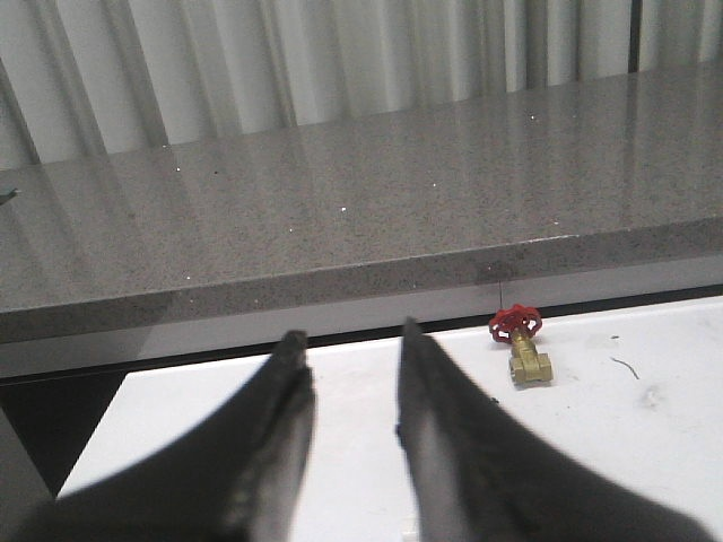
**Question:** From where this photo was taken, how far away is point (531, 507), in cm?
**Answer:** 6.2

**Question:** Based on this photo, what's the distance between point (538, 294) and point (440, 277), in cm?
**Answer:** 10.8

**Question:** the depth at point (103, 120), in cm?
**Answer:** 114.1

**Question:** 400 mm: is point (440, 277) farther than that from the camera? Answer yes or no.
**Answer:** Yes.

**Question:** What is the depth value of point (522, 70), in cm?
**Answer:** 112.9

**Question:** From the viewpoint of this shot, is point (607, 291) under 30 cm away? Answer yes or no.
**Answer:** No.

